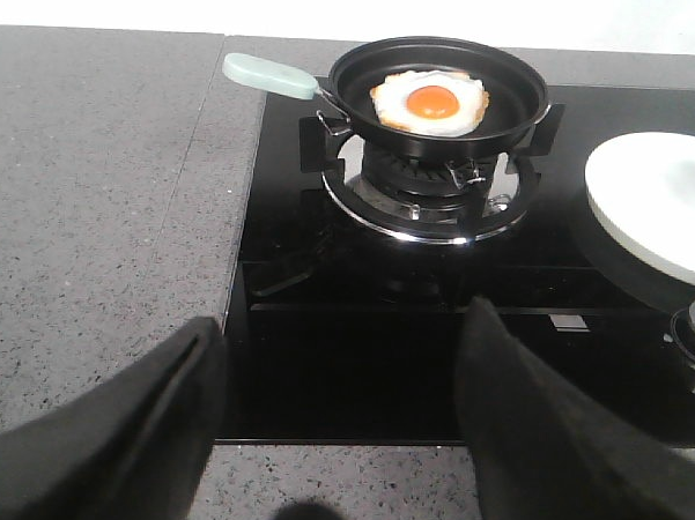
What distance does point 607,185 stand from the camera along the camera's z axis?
46.0cm

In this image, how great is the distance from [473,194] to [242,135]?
0.22 metres

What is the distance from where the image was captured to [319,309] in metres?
0.38

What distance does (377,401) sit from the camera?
33.1 cm

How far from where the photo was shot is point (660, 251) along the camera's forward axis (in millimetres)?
401

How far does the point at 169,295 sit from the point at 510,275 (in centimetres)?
23.7

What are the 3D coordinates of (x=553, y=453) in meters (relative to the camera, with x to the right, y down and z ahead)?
(0.030, 0.028, 0.083)

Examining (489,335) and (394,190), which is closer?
(489,335)

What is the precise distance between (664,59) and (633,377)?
1.653ft

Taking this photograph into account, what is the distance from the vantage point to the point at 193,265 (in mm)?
405

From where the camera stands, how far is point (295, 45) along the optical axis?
662 millimetres

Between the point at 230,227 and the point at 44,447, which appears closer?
the point at 44,447

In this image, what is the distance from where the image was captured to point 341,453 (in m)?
0.31

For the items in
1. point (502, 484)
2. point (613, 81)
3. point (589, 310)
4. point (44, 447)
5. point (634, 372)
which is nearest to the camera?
point (44, 447)

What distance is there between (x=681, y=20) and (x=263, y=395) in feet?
2.21

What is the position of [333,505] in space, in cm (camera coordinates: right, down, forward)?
(-0.7, 12.3, 29.3)

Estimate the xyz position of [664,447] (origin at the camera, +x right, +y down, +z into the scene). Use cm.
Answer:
(4.1, 2.4, 7.5)

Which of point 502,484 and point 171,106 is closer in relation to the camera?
point 502,484

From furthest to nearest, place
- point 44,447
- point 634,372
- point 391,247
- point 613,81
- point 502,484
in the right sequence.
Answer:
point 613,81, point 391,247, point 634,372, point 502,484, point 44,447

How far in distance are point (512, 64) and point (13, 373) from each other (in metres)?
0.42

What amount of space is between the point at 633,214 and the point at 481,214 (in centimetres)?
12.2

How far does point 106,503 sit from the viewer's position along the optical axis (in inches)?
2.96

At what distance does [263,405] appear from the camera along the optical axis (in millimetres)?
327
